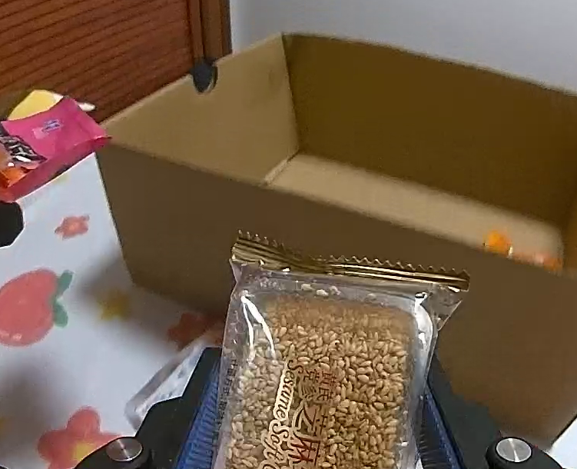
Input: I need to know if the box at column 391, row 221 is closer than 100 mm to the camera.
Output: no
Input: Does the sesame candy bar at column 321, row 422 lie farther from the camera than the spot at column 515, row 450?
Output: yes
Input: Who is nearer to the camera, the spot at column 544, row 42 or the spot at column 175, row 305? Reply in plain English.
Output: The nearer one is the spot at column 175, row 305.
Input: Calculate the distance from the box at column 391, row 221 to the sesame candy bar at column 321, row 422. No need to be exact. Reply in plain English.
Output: It comes to 108 mm.
